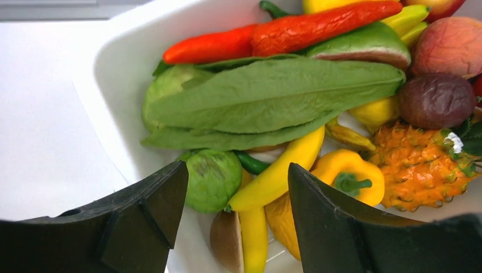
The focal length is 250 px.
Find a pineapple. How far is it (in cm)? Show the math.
Location: (424, 161)
Endpoints: (422, 129), (424, 205)
Size in pixels = √((424 - 422)² + (205 - 129)²) = 76 px
Real size ≈ 7.9 cm
Distance = focal length × real size / size in pixels = 250 × 7.9 / 76 = 26.0 cm
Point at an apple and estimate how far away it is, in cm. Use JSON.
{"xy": [440, 12], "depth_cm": 25.9}
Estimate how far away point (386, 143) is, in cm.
27.1
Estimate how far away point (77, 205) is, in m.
0.31
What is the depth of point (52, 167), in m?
0.31
